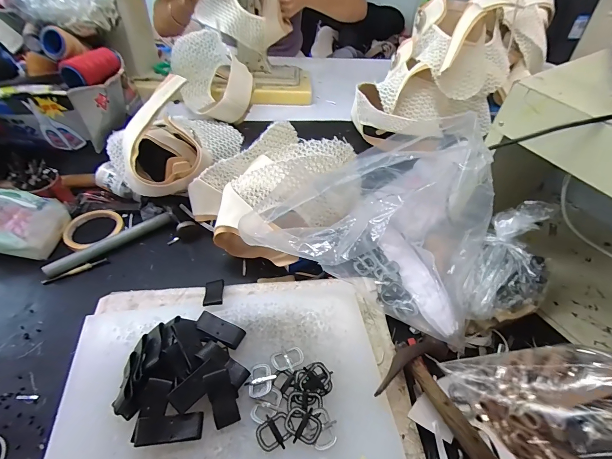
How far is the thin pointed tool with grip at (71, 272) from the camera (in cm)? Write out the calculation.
Edges: (41, 283), (107, 259)
Actual span ≈ 11.4 cm
Span in pixels = √((107 − 41)² + (283 − 259)²) = 70 px
Focal length ≈ 320 px
Distance from the camera = focal length × actual span / span in pixels = 320 × 11.4 / 70 = 52.1 cm
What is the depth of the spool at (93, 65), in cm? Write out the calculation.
Edges: (61, 76), (120, 58)
Actual span ≈ 11.2 cm
Span in pixels = √((120 − 61)² + (76 − 58)²) = 62 px
Distance from the camera = focal length × actual span / span in pixels = 320 × 11.2 / 62 = 57.8 cm
